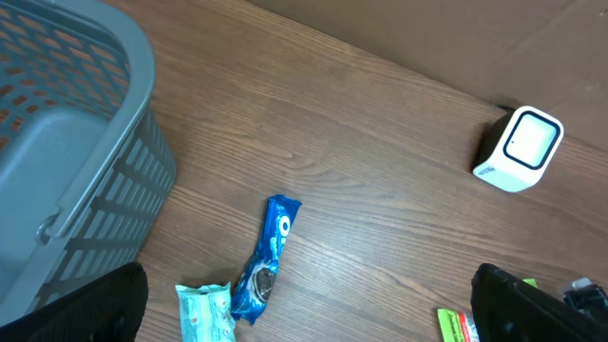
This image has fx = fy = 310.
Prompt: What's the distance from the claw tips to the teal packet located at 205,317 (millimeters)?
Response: 377

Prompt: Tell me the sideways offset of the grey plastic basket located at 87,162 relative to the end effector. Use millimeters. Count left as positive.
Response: 153

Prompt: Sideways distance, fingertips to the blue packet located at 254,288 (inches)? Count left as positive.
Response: 2.9

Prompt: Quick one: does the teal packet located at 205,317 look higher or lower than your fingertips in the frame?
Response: lower

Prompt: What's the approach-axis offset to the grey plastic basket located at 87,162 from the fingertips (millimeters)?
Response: 125

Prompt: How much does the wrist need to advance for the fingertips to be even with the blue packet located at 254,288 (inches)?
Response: 9.6

